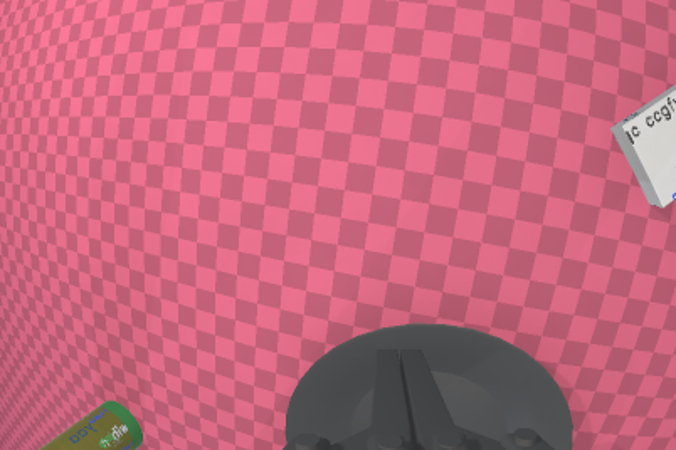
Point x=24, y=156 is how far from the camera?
about 11.8in
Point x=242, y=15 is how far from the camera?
about 9.1in
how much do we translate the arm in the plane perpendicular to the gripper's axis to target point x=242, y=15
3.5in to the left, 6.9in up
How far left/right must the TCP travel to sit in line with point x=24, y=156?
13.3in to the left
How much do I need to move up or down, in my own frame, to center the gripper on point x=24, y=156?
4.1in up
